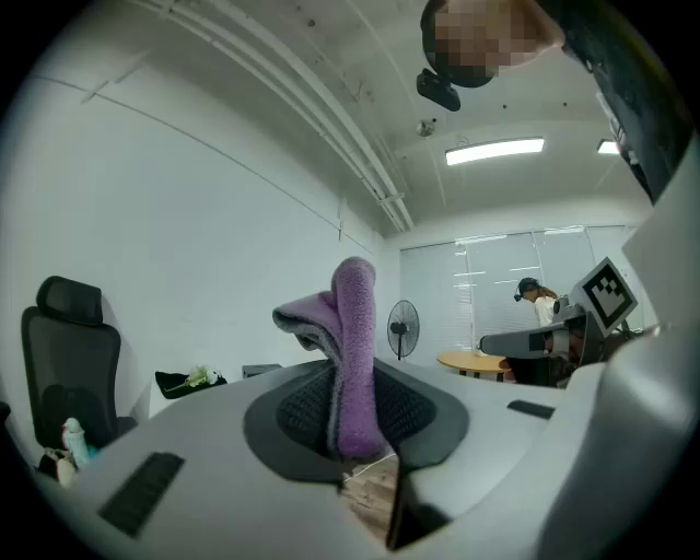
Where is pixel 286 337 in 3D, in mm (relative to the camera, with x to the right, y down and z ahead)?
(-484, 440, 1164)

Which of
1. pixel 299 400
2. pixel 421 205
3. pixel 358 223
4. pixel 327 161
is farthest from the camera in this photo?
pixel 421 205

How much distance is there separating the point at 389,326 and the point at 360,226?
1.431 m

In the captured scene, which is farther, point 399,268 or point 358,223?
point 399,268

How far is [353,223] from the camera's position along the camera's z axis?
2040 mm

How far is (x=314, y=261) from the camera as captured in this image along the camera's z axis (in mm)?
1457

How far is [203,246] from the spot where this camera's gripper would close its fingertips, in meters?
1.060

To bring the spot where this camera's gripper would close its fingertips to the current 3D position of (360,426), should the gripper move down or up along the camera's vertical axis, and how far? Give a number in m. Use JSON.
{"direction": "down", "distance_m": 0.036}

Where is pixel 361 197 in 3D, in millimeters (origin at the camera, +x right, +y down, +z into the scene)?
(165, -1205, 2282)

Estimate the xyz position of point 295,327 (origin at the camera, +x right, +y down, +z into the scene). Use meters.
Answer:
(-0.037, 0.033, 0.106)

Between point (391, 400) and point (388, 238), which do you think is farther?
point (388, 238)

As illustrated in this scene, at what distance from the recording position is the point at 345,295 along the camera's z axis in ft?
0.367

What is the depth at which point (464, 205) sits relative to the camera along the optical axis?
2.207 meters

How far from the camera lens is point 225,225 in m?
0.838

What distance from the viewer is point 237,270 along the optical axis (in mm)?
906

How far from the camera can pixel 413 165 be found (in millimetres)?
2216

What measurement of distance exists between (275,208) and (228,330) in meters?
0.905

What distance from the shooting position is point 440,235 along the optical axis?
2.349m

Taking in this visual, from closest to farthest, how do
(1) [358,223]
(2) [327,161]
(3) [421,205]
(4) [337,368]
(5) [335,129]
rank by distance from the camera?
(4) [337,368]
(5) [335,129]
(2) [327,161]
(1) [358,223]
(3) [421,205]

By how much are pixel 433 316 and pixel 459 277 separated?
0.688m

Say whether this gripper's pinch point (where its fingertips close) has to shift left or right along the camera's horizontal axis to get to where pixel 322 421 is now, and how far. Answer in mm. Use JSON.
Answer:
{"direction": "left", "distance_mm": 26}

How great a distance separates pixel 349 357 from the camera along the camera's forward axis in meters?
0.096

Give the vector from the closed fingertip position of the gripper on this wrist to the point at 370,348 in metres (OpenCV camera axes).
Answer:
(0.005, -0.010, -0.011)

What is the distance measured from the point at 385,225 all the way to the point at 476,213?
1.510 meters

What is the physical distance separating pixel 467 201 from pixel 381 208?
147.8cm

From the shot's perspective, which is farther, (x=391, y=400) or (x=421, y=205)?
(x=421, y=205)

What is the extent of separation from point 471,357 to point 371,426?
2.038m
